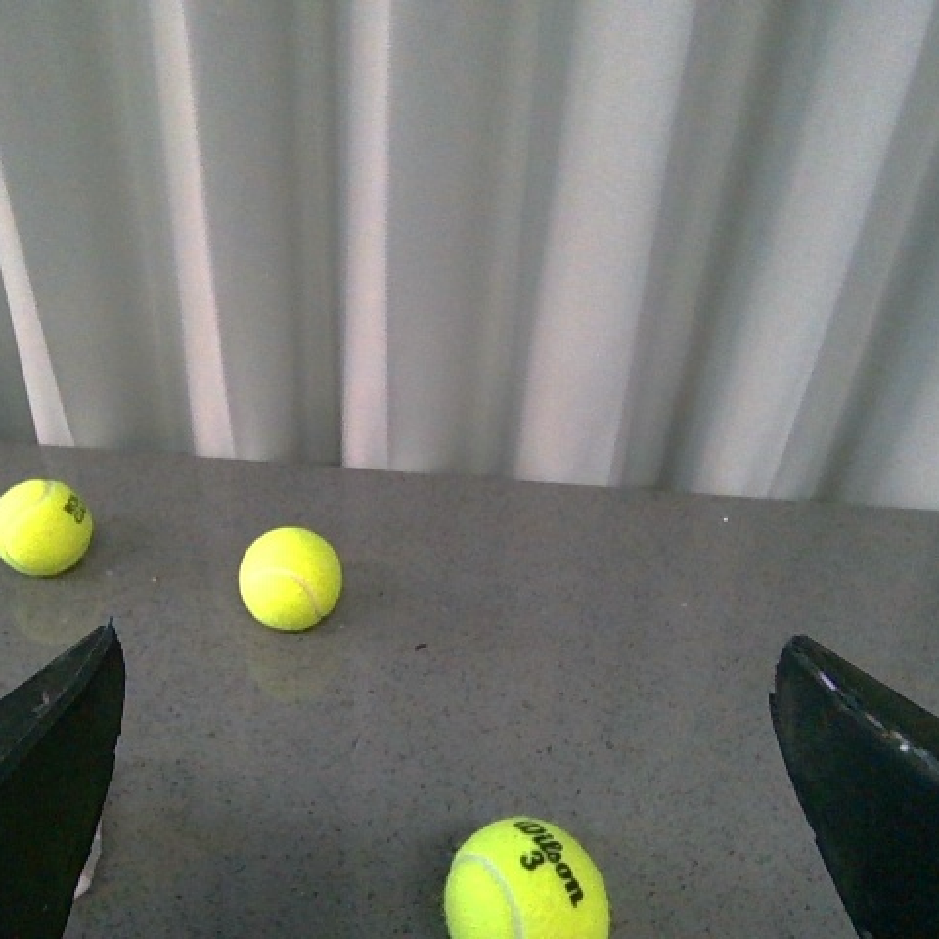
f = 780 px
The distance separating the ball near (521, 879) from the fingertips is 25 cm.
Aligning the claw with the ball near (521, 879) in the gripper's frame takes 5 cm to the right and 22 cm down.
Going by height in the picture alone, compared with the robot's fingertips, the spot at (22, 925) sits lower.
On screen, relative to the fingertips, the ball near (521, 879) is lower.
